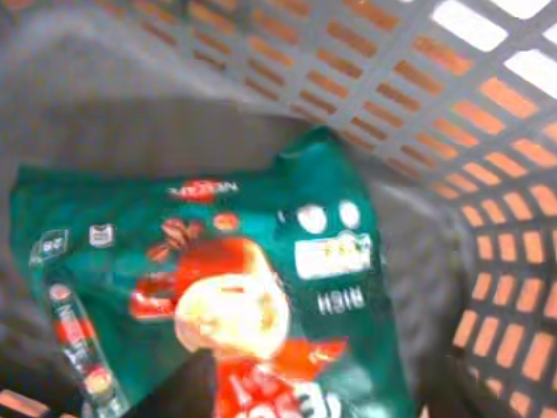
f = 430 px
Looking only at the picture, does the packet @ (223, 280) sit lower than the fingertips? no
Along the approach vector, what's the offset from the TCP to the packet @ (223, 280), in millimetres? 91
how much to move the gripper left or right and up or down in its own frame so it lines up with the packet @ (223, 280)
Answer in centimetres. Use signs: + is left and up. 4.6, -3.7
